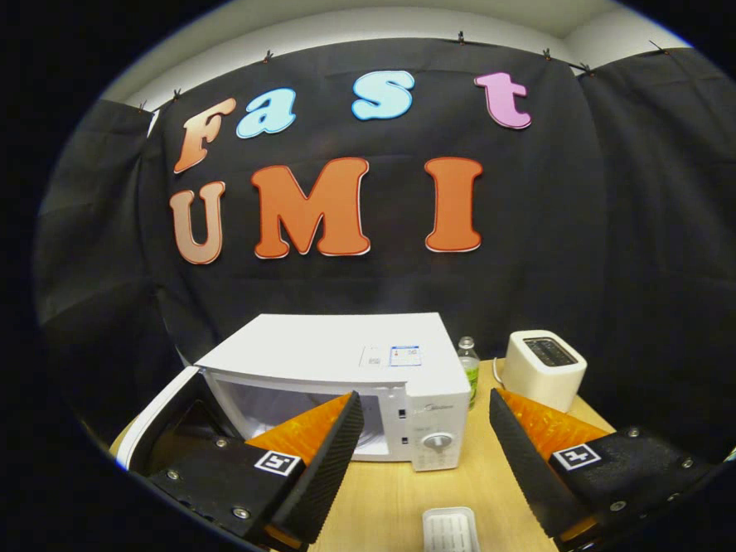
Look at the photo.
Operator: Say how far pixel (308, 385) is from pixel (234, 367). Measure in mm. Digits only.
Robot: 132
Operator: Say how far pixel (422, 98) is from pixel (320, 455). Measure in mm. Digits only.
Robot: 919
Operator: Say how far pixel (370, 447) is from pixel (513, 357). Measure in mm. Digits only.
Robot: 414
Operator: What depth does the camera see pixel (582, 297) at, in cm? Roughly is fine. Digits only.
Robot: 71
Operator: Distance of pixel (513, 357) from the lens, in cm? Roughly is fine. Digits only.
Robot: 54
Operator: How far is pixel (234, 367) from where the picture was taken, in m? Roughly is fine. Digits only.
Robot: 0.36
